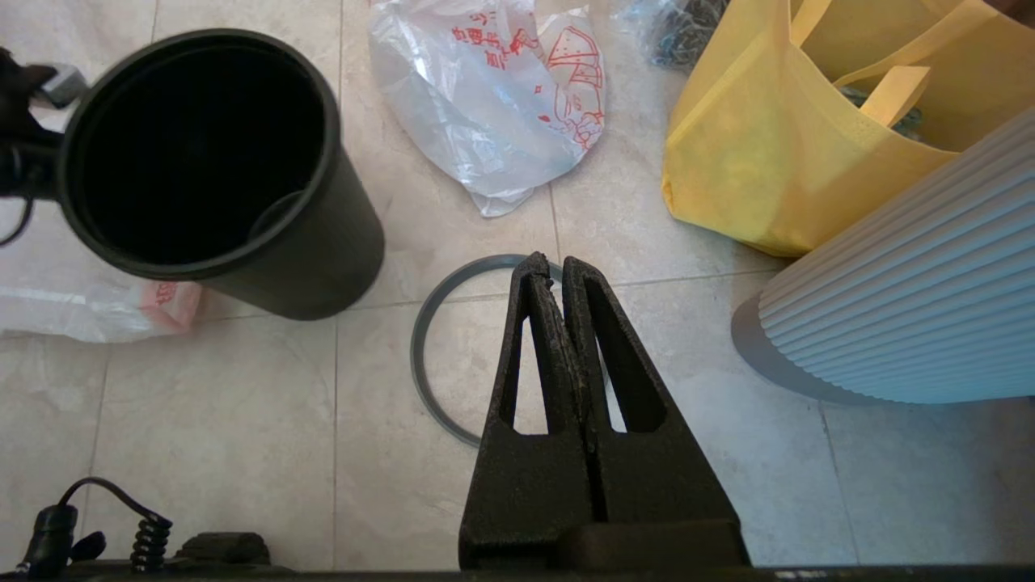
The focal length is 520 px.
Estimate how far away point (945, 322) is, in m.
0.36
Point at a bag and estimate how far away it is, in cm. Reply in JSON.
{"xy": [490, 83], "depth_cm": 59.5}
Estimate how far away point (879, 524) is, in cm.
60.5
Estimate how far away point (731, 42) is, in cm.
51.9
